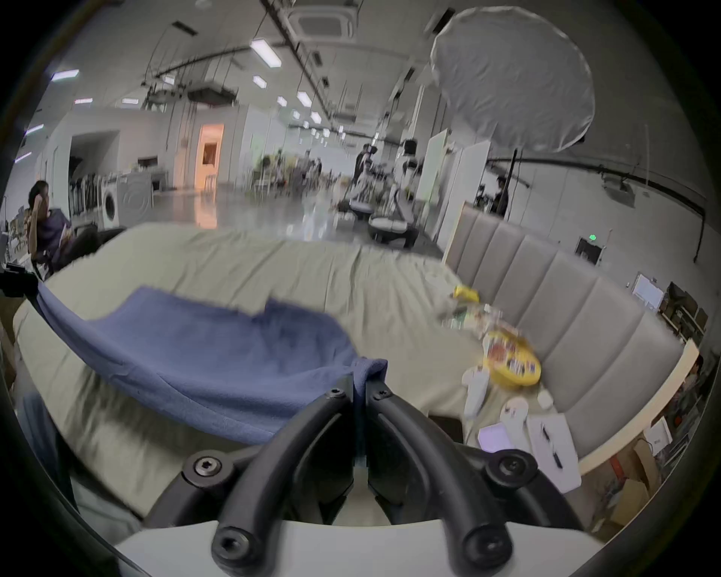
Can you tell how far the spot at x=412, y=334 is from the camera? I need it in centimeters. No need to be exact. 54 centimeters.
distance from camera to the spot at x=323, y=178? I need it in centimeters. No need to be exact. 614 centimeters.
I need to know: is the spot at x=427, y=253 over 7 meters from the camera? No.
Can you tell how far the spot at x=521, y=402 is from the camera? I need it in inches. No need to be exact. 13 inches.
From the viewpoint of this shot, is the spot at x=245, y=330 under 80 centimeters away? Yes.
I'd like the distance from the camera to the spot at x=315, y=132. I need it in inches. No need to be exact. 217 inches.
